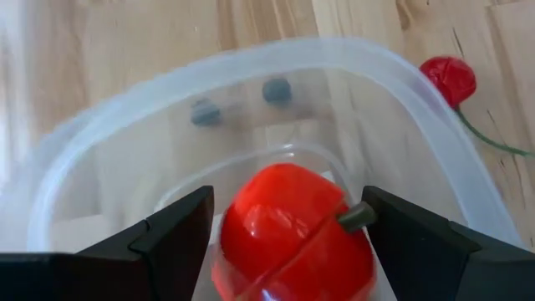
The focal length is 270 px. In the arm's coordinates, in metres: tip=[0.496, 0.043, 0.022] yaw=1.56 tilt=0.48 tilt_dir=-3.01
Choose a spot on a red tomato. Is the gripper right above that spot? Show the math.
Red tomato: at (292, 230)
Going straight down, the gripper lands at: (294, 200)
Offset right in the picture ≈ -0.001 m
Offset up in the picture ≈ -0.008 m
Picture right, in the arm's axes = (cos(yaw), sin(yaw)) = (cos(1.56), sin(1.56)) = (0.011, 1.000)
Picture up, in the arm's axes = (-sin(yaw), cos(yaw)) = (-1.000, 0.011)
Move = offset right · picture right + offset up · picture up = -0.001 · (0.011, 1.000) + (-0.008) · (-1.000, 0.011) = (0.008, -0.001) m
Target = tip + move = (0.496, 0.043) + (0.008, -0.001) = (0.504, 0.042) m
Distance to move = √(0.008² + (-0.001)²) = 0.008 m
Lined up (within 0.02 m)? 0.008 < 0.02, so yes
